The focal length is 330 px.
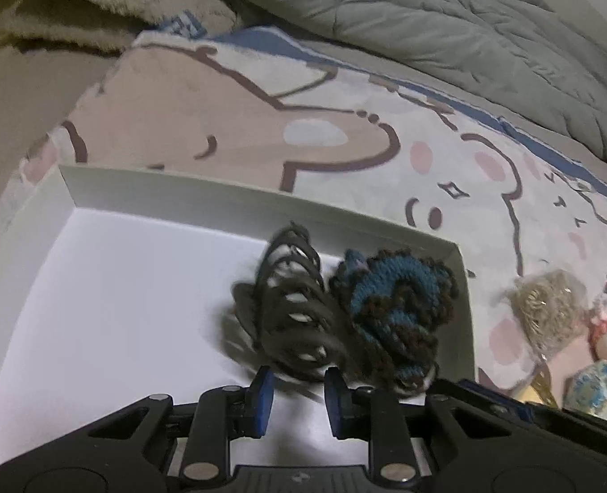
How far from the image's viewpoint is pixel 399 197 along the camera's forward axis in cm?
30.0

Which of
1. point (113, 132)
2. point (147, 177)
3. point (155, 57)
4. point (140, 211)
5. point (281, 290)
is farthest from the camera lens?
point (155, 57)

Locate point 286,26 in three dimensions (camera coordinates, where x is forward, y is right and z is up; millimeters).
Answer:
(506, -28, 399)

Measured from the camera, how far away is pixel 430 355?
0.17 metres

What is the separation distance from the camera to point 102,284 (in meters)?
0.20

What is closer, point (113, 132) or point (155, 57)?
point (113, 132)

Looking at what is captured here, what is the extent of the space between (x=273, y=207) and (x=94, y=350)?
15.3cm

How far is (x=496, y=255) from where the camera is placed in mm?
285

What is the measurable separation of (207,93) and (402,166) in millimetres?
224

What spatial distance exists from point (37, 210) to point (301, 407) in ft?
0.77

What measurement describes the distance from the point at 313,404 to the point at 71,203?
0.808ft

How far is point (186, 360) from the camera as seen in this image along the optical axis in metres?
0.19

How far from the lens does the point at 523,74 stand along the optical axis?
19.59 inches

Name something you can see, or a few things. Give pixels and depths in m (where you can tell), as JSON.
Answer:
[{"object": "white box", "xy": [220, 194], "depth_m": 0.221}, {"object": "cartoon-print bedsheet", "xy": [345, 119], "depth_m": 0.347}, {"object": "blue-patterned dress", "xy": [603, 373]}]

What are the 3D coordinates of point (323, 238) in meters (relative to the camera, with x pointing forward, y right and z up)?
(0.236, 0.014, 0.006)

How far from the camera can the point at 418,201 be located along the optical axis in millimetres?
301

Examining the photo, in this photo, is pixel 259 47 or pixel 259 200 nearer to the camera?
pixel 259 200

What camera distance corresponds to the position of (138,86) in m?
0.31
